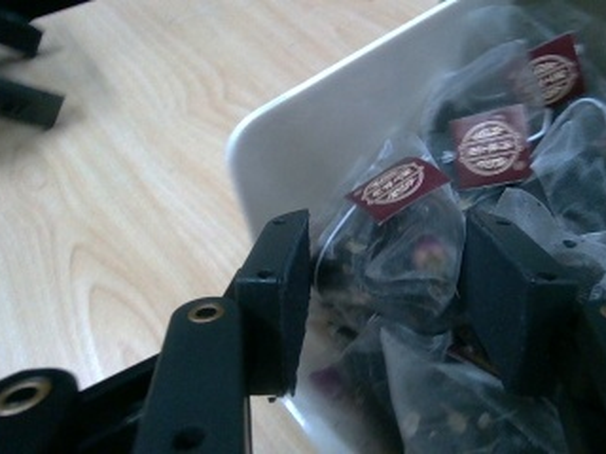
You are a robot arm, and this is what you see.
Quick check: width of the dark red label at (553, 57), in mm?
13 millimetres

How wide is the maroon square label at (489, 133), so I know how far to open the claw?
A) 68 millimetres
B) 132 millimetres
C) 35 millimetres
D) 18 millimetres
D

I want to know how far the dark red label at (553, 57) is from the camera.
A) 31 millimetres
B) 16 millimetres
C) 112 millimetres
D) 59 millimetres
C

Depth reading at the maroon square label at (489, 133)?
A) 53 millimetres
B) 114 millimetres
B

